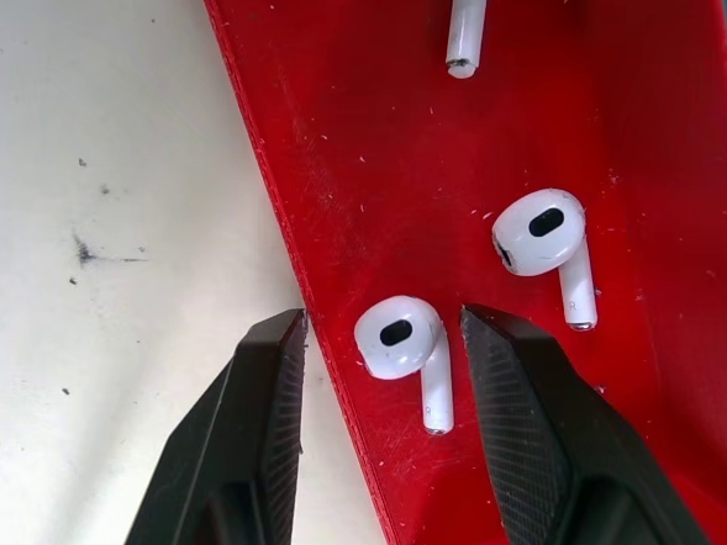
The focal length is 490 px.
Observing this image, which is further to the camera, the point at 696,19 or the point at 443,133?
the point at 443,133

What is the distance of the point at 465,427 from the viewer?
0.388ft

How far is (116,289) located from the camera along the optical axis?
113mm

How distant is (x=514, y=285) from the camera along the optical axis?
0.115 meters

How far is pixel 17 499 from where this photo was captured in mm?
118

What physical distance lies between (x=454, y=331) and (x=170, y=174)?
0.241 feet

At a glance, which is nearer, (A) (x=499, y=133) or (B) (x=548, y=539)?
(B) (x=548, y=539)

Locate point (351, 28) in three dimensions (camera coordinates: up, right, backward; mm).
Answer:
(50, -3, -101)

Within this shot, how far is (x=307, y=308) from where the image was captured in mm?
109

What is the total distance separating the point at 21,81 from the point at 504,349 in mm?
113

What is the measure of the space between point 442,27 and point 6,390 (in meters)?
0.131

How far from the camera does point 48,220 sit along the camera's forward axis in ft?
0.361

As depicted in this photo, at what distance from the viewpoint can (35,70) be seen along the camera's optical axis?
106 millimetres

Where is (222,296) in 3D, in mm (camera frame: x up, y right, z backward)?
(-6, -33, -115)

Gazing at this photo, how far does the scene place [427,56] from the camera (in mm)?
106

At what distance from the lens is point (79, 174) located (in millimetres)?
110

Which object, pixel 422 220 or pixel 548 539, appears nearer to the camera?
pixel 548 539

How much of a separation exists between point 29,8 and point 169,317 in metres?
0.072

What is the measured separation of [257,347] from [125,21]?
79 millimetres

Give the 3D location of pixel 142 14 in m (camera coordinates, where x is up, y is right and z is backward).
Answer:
(0.055, -0.047, -0.105)

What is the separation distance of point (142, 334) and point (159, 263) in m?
0.018
